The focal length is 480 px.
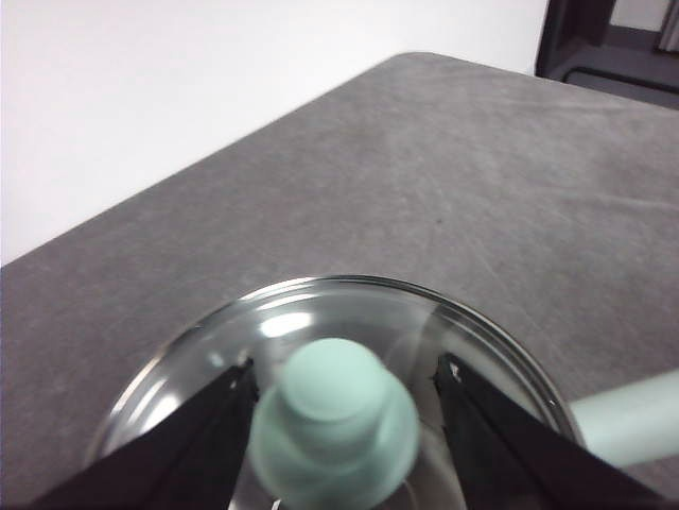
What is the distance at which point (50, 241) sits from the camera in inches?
18.35

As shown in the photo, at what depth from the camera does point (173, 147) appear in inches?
20.97

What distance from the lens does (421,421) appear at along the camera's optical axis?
19.6 cm

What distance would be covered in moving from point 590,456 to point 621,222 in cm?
44.6

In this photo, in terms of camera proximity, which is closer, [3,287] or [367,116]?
[3,287]

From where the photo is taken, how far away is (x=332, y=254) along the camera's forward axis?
1.444ft

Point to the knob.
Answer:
[334, 426]

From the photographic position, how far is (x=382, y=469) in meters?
0.133

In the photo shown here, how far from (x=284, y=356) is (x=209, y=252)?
10.60 inches

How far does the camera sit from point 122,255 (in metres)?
0.447

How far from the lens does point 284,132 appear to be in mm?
611

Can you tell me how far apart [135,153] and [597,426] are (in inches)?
18.73

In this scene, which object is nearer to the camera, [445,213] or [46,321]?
[46,321]

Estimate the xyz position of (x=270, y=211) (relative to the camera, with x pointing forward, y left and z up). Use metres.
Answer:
(0.490, 0.079, 0.044)

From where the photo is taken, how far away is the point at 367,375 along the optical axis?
0.132 metres

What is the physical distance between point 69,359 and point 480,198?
394 millimetres

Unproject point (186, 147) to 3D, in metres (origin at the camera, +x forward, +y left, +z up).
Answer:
(0.545, 0.182, 0.122)

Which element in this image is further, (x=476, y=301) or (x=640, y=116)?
(x=640, y=116)
